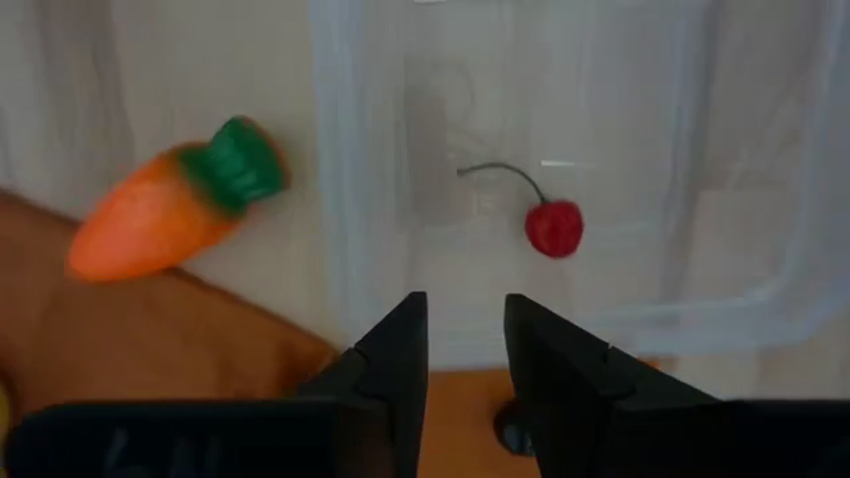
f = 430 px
A grasp on the carrot seen at x=168, y=217 requires a jaw opening of about 3.6 cm.
The carrot seen at x=168, y=217 is at a depth of 14.9 cm.
Measured from the camera, the cherry seen at x=554, y=229 is 17.4 cm away.
The length of the carrot seen at x=168, y=217 is about 8.6 cm.
